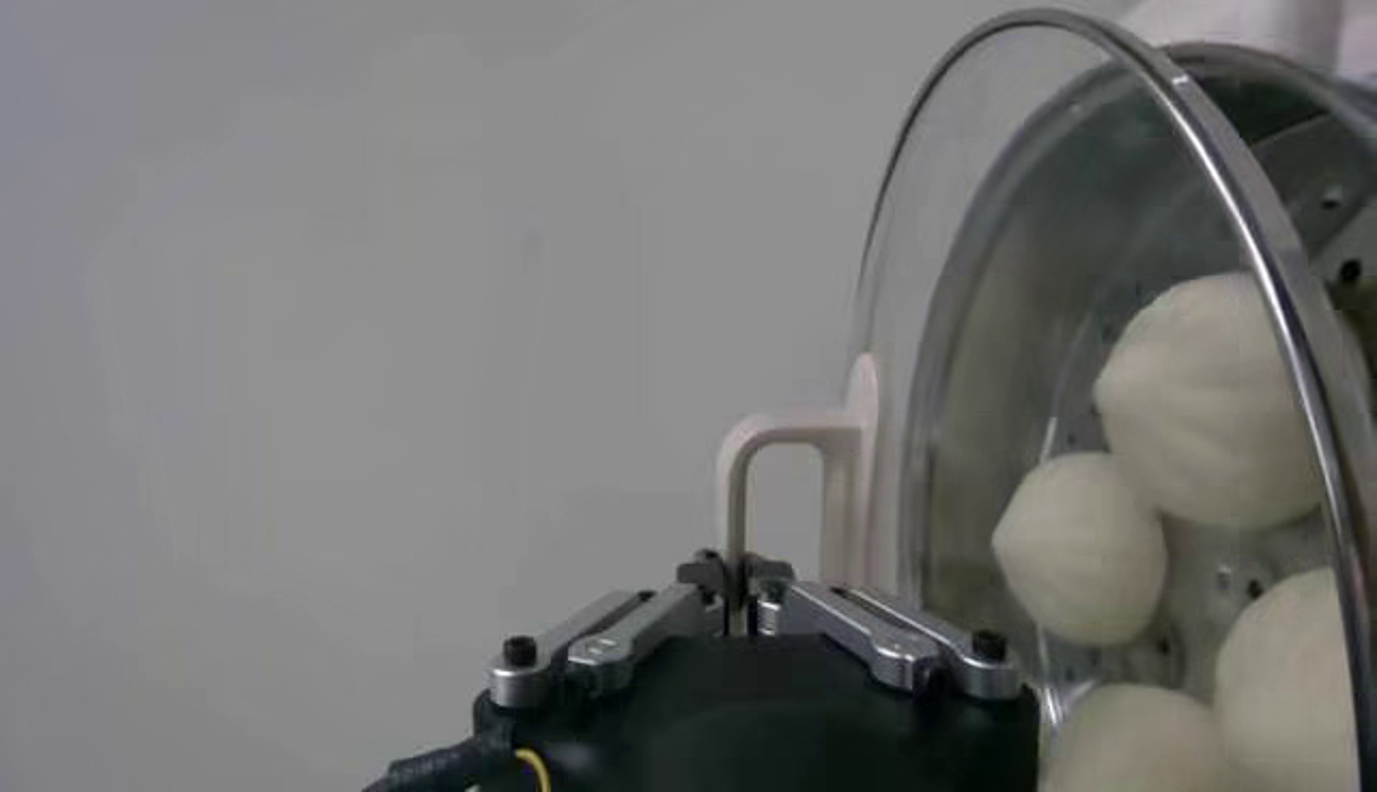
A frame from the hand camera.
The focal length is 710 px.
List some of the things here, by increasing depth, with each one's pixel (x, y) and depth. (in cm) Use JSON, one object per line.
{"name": "white steamed bun", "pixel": [1283, 681], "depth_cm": 16.6}
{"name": "white steamed bun", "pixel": [1197, 405], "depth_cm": 20.4}
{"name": "white steamed bun", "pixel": [1076, 545], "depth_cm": 26.7}

